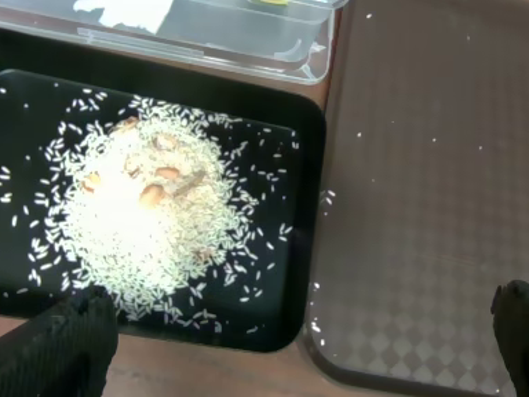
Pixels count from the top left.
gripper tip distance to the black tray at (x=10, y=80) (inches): 13.6
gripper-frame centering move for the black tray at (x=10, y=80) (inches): 8.9 left, then 1.2 down
